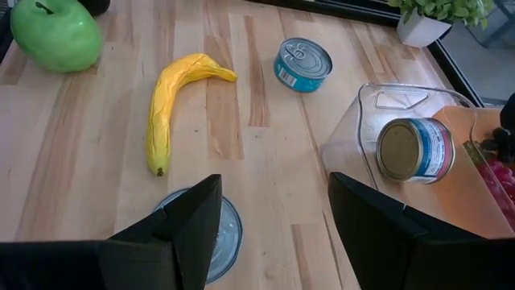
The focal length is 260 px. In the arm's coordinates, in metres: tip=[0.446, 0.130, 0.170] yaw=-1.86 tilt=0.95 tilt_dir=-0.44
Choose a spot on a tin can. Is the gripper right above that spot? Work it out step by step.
Tin can: at (228, 240)
Going straight down, the gripper lands at: (235, 253)
Error right in the image ≈ -0.006 m
Error up in the image ≈ 0.011 m
Image right, in the arm's axes = (cos(yaw), sin(yaw)) = (cos(-1.86), sin(-1.86)) = (-0.285, -0.958)
Image up, in the arm's axes = (-sin(yaw), cos(yaw)) = (0.958, -0.285)
Move = error right × image right + error up × image up = -0.006 × (-0.285, -0.958) + 0.011 × (0.958, -0.285) = (0.012, 0.003) m
Goal = tip + move = (0.446, 0.130) + (0.012, 0.003) = (0.458, 0.133) m
Length of the move = √(0.012² + 0.003²) = 0.012 m
Lined up (within 0.02 m)? 0.012 < 0.02, so yes
